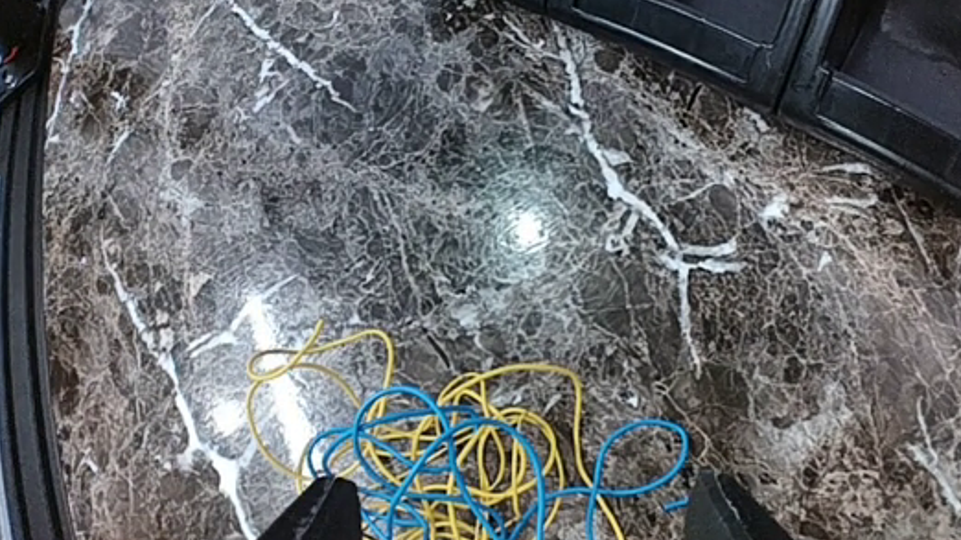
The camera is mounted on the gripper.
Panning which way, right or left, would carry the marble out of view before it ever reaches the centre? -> right
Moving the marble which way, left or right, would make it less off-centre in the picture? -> right
